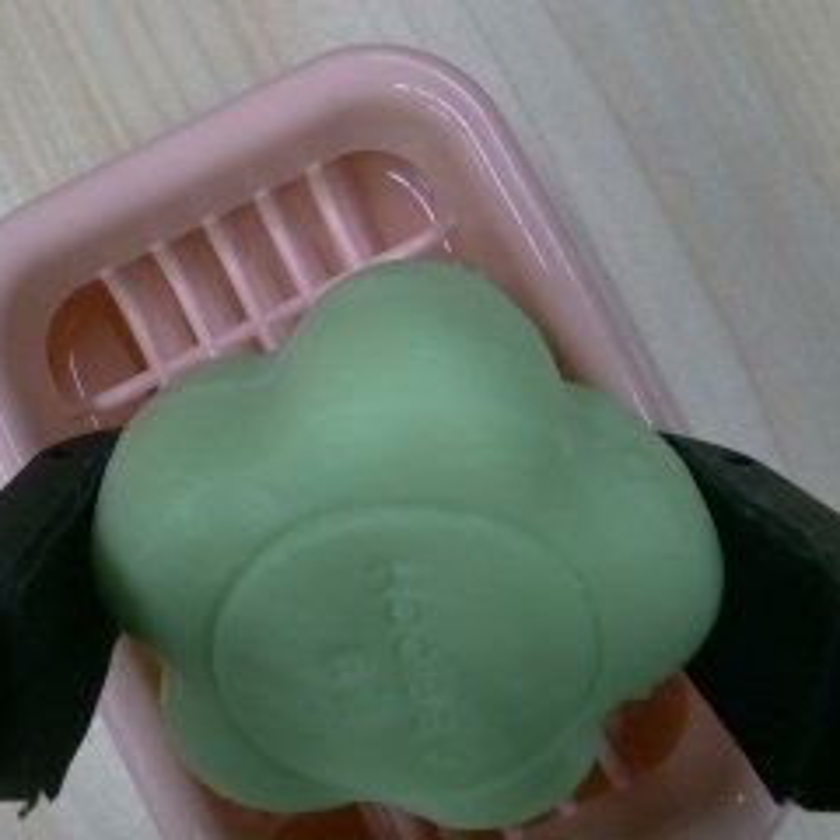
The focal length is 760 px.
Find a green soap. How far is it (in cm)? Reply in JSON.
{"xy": [411, 572], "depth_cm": 6.3}
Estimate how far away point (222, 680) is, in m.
0.068
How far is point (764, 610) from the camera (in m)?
0.074
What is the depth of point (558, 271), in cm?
9.8
